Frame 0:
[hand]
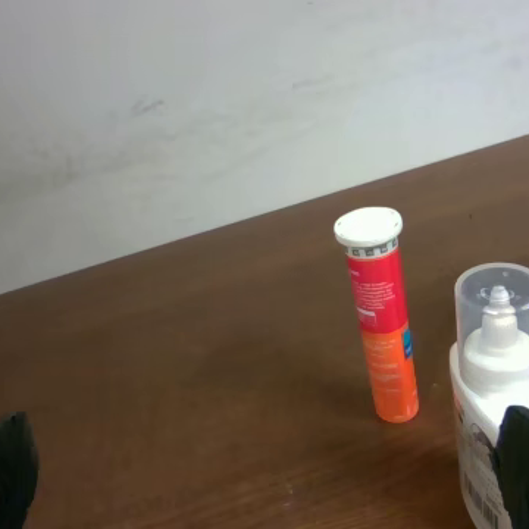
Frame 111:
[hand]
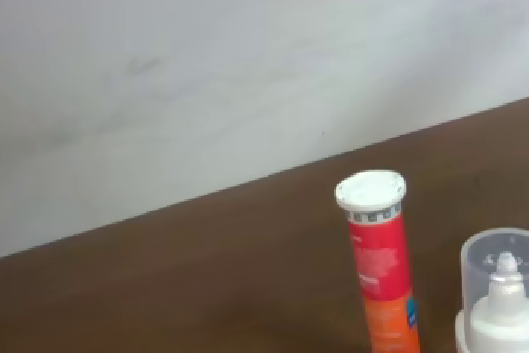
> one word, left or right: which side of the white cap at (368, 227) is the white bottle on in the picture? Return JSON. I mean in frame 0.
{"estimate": "right"}
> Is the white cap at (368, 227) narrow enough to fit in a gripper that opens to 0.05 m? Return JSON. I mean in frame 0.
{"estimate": true}
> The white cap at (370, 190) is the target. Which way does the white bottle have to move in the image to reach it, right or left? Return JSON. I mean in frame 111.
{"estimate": "left"}
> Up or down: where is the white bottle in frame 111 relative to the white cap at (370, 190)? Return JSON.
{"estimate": "down"}
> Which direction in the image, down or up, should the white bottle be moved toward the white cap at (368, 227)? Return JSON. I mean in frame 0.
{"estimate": "up"}
